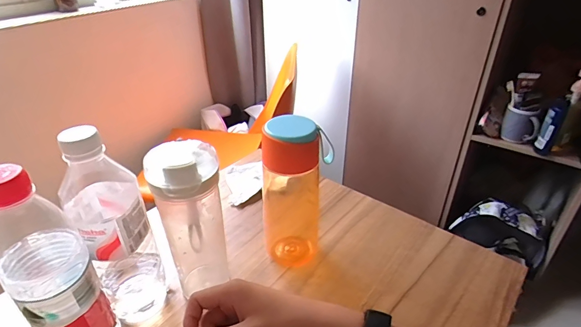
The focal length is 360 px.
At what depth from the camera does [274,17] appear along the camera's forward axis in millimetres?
1479

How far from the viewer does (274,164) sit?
38.9cm

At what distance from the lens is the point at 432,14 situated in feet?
3.44

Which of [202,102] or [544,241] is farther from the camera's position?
[202,102]

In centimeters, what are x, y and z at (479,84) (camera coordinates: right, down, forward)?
(58.5, -24.4, 112.7)

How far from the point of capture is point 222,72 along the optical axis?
5.339 ft

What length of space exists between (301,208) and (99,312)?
25.6 cm

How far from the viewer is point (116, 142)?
1.49 m

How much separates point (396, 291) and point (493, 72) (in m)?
0.93

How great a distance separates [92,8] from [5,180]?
3.914 feet

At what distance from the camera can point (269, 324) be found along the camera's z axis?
320mm

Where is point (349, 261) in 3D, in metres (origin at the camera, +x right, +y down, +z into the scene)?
(0.078, 0.130, 0.477)

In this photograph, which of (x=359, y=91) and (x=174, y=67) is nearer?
(x=359, y=91)

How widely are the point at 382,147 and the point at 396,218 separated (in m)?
0.90

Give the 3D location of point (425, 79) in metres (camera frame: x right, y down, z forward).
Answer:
(0.424, -0.263, 1.139)

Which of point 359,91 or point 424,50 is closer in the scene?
point 424,50

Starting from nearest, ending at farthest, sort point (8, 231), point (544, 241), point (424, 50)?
point (8, 231), point (424, 50), point (544, 241)

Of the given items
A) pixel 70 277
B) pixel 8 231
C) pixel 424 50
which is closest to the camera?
pixel 8 231

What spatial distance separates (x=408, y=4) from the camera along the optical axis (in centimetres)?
107.2

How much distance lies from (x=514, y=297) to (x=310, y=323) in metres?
0.26

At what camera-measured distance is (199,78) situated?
5.275 feet

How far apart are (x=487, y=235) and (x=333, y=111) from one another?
0.73 meters

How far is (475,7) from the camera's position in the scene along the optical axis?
1019 millimetres
